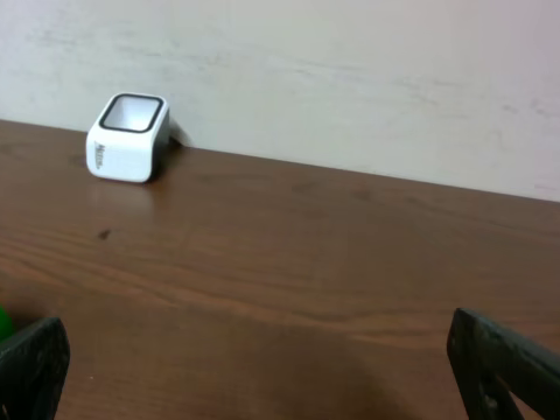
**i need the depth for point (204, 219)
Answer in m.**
It's roughly 0.437 m from the lens.

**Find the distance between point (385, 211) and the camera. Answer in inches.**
I'd say 20.2 in.

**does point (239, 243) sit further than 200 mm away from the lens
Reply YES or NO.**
YES

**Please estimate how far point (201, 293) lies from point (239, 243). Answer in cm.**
roughly 8.7 cm

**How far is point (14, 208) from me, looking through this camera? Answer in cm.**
40.5 cm from the camera.

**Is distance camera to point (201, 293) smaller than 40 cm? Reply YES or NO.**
YES

